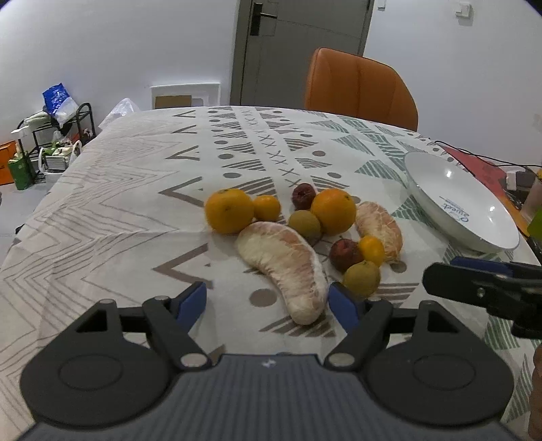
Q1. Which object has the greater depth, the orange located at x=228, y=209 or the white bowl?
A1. the white bowl

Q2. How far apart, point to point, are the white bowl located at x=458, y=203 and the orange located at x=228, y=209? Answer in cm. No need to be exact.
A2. 33 cm

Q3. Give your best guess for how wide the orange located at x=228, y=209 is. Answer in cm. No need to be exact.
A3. 4 cm

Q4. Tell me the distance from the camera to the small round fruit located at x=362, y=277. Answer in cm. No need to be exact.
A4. 16 cm

